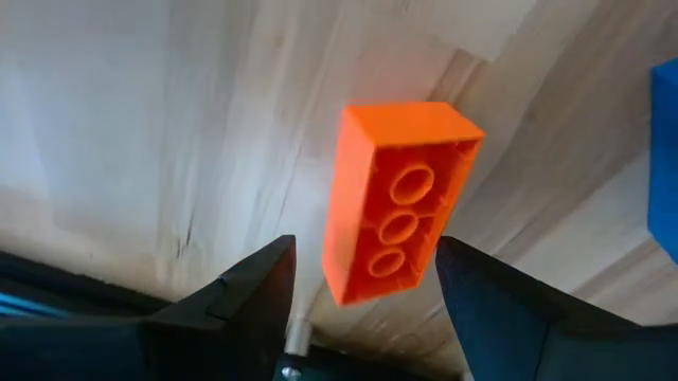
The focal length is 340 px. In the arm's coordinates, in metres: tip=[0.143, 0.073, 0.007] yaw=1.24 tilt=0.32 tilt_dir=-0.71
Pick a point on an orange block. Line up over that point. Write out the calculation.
Orange block: pixel (397, 201)
Spot straight below the gripper: (373, 253)
Offset right in the picture ≈ 0.005 m
Offset up in the picture ≈ 0.028 m
Picture right, in the arm's axes = (cos(yaw), sin(yaw)) = (cos(1.24), sin(1.24)) = (0.325, 0.946)
Picture up, in the arm's axes = (-sin(yaw), cos(yaw)) = (-0.946, 0.325)
Move = offset right × picture right + offset up × picture up = 0.005 × (0.325, 0.946) + 0.028 × (-0.946, 0.325) = (-0.025, 0.014) m
Target = tip + move = (0.143, 0.073) + (-0.025, 0.014) = (0.118, 0.087) m
Distance to move = √((-0.025)² + 0.014²) = 0.029 m
Already lined up (within 0.02 m)? 0.029 ≥ 0.02, so no
